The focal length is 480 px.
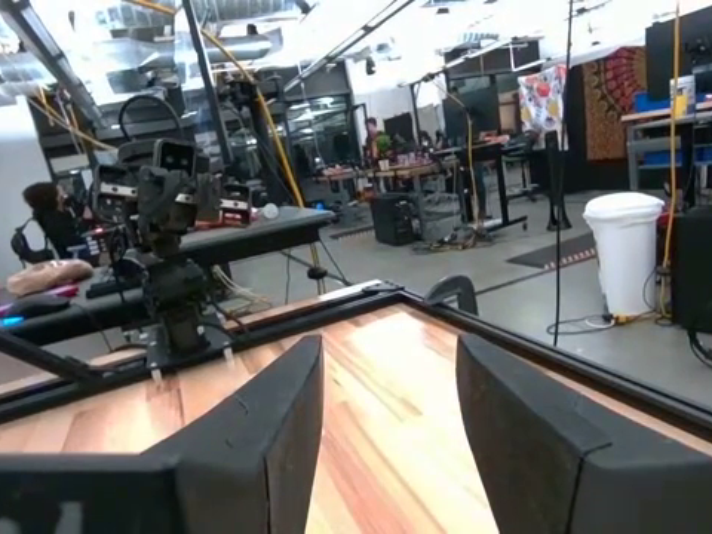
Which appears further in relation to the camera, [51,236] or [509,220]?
[509,220]

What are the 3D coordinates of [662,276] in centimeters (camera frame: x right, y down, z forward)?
(154.8, 4.9, 241.5)

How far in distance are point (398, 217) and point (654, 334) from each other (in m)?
3.271

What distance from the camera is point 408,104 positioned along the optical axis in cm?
574.7

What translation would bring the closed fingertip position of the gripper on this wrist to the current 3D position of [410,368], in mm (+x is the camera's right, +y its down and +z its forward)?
(58, 108, 491)

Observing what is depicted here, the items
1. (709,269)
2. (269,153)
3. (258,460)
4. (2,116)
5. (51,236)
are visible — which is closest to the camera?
(258,460)

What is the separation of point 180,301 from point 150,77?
5281 millimetres

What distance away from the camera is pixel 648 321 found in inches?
96.56

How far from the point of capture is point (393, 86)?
5.757 meters

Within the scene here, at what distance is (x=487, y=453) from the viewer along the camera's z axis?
0.087 m

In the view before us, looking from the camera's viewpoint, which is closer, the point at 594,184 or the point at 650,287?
the point at 650,287

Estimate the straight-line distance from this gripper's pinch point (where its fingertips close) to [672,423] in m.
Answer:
0.414

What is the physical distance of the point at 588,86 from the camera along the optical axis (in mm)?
5439

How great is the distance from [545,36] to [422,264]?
10.674 ft

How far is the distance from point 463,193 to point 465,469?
4772mm

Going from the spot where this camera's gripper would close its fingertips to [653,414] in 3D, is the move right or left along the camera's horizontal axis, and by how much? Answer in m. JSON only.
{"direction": "right", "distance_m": 0.255}

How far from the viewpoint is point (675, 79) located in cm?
240.1

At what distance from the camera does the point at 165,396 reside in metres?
0.644

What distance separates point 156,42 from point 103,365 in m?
5.489

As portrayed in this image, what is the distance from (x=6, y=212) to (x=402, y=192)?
4510mm

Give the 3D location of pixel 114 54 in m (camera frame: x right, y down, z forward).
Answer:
(-2.564, -2.264, 5.042)

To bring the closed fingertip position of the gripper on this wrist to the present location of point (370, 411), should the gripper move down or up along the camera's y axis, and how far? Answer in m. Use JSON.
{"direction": "down", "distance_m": 0.137}

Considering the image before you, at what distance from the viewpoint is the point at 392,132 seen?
573.6cm

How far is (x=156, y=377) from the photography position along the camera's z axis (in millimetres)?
696

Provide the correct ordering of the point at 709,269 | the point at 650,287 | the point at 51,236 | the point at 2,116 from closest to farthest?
the point at 709,269 → the point at 650,287 → the point at 51,236 → the point at 2,116

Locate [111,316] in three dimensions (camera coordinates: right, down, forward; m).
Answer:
(-0.511, 0.104, 0.993)

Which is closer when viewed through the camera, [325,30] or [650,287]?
[650,287]
